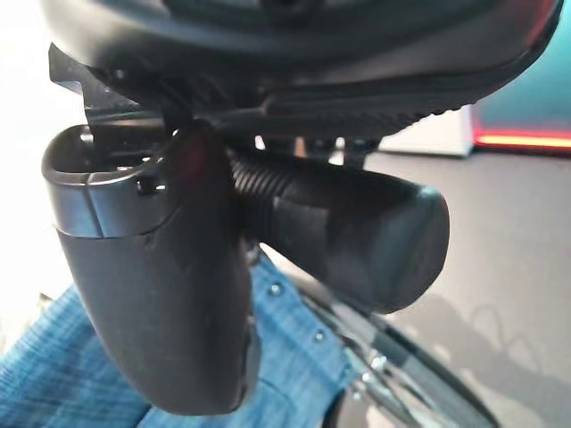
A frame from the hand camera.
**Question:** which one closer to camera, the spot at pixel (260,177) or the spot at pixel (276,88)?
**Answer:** the spot at pixel (276,88)

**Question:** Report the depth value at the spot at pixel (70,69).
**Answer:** about 0.064 metres

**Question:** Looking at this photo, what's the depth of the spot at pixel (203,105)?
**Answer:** about 0.072 metres

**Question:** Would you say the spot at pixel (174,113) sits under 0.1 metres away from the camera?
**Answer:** yes

